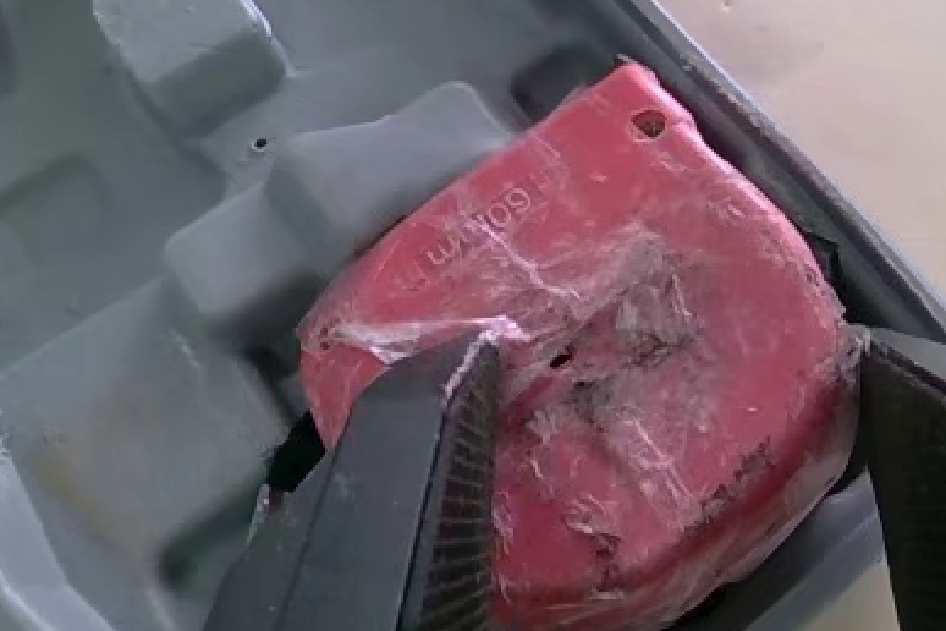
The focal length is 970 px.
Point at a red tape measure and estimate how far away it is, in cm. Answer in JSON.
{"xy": [612, 363], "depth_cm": 9.5}
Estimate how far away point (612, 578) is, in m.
0.09
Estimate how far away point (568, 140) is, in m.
0.11
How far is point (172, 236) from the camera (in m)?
0.12
